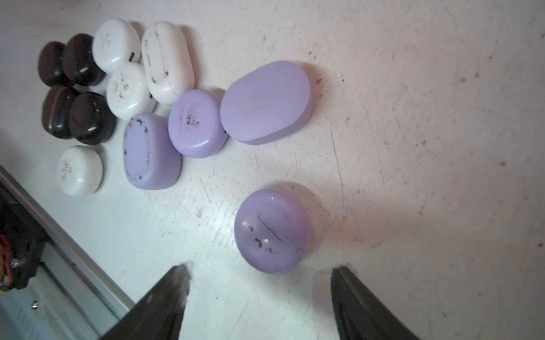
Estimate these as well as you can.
Reaching the round lilac case at [273, 228] means the fingers travel 0.5cm to the right, 0.8cm up and 2.4cm forward.
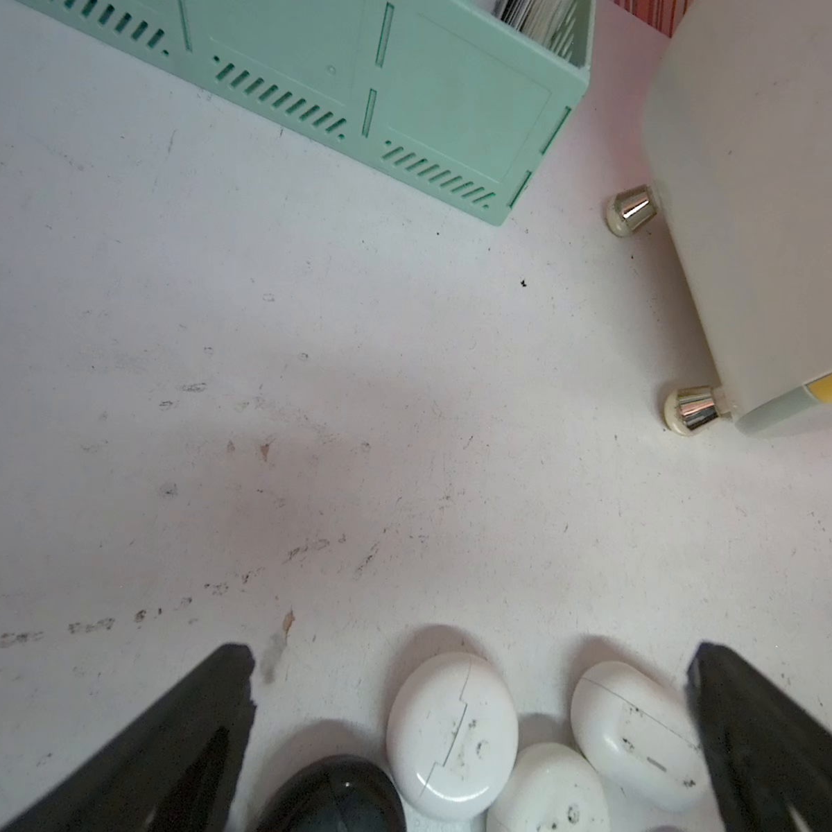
Reaching the mint-green file holder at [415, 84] means the fingers travel 2.4cm to the left, 11.4cm up and 17.8cm forward.
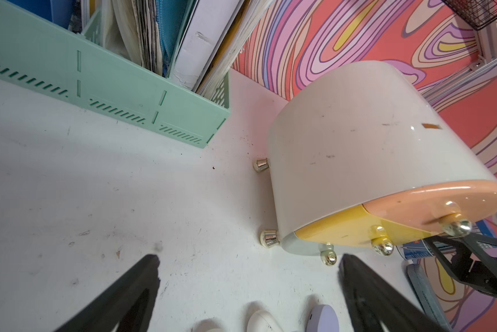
Reaching the mint-green file holder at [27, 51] means the fingers travel 20.3cm to the left, 8.9cm up and 13.5cm forward.
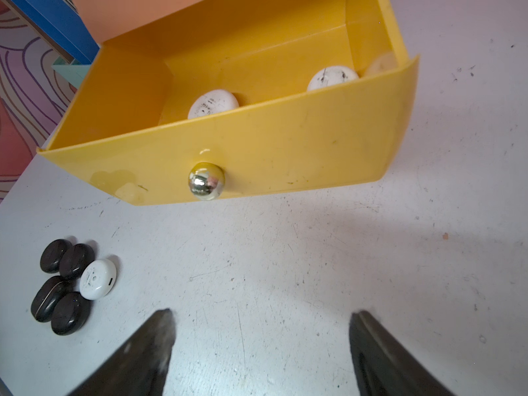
Reaching the yellow drawer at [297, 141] means the fingers travel 1.5cm to the right, 6.1cm up and 5.3cm forward.
